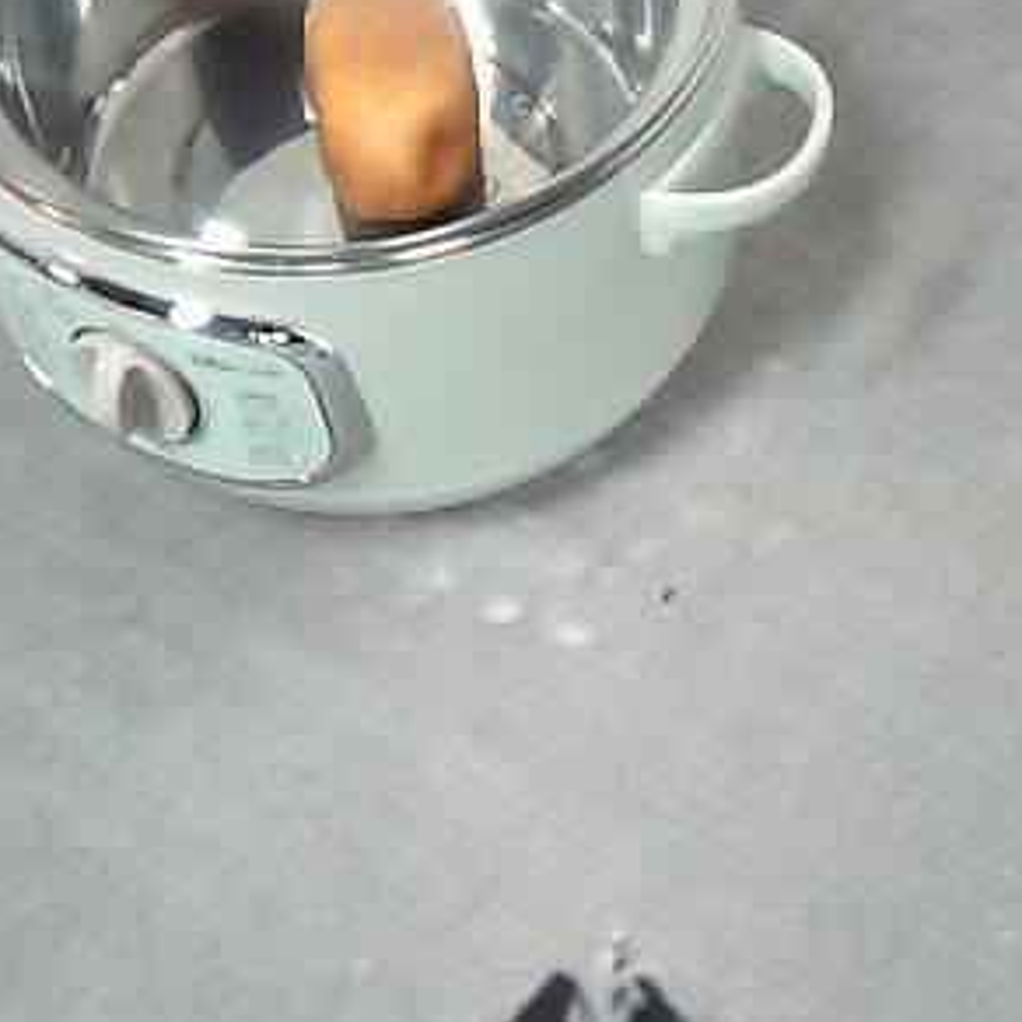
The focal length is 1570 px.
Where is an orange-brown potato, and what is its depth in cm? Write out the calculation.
Position in the image: (393, 82)
Edge pixels: (313, 106), (474, 74)
Size in the image = sqrt((474 - 313)^2 + (106 - 74)^2) = 164 px
True size: about 5.0 cm
Distance = focal length * true size / size in the image = 1570 * 5.0 / 164 = 47.9 cm
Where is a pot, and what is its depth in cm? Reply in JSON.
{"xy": [481, 362], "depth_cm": 44.6}
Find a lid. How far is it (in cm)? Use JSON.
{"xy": [166, 8], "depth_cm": 52.2}
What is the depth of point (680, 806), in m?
0.483
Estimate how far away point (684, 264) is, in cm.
47.4
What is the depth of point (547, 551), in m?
0.521
